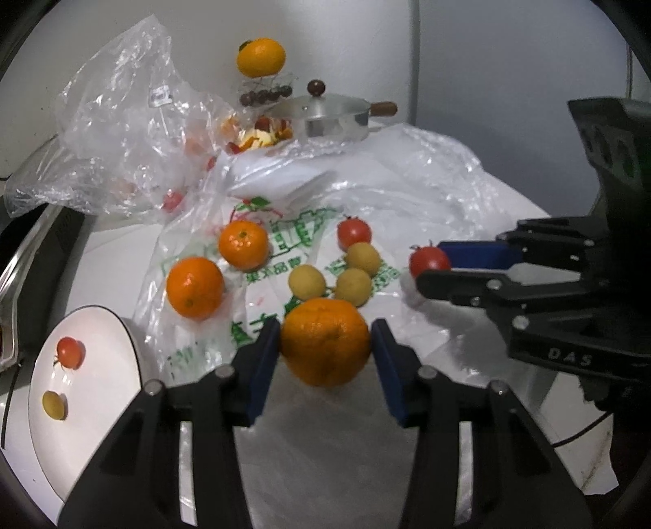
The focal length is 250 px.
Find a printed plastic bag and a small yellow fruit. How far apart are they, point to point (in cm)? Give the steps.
Printed plastic bag: pixel (138, 138), depth ~ 20.5 cm
Small yellow fruit: pixel (353, 287), depth ~ 15.8 cm
Difference in the image plane ~ 28.6 cm
Depth difference = 20.5 - 15.8 = 4.7 cm
Total distance = sqrt(difference in the image plane**2 + depth difference**2) = sqrt(28.6**2 + 4.7**2) = 29.0 cm
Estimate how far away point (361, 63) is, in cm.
54.5
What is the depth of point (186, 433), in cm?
10.6
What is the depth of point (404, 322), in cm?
16.1
